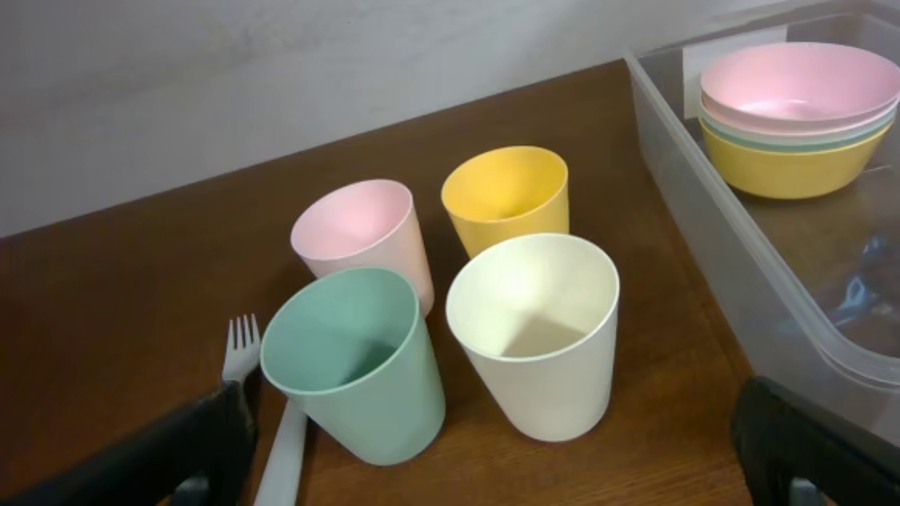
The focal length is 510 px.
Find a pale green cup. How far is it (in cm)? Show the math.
Pixel: (349, 365)
Edges: (297, 294), (441, 422)
Size in pixels = sqrt((441 - 297)**2 + (422 - 294)**2) = 193 px
Actual size ~ 10.0 cm
Distance = focal length * actual size / size in pixels = 510 * 10.0 / 193 = 26.4 cm
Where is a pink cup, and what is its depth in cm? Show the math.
Pixel: (357, 232)
Edges: (305, 211), (424, 252)
Size in pixels = sqrt((424 - 305)**2 + (252 - 211)**2) = 126 px
Actual size ~ 8.0 cm
Distance = focal length * actual size / size in pixels = 510 * 8.0 / 126 = 32.4 cm
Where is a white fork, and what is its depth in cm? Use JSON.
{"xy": [242, 337], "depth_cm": 36.6}
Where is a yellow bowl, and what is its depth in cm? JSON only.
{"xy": [770, 174], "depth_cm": 32.7}
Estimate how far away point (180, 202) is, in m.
0.574
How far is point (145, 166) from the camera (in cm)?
58.3
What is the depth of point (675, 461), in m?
0.235
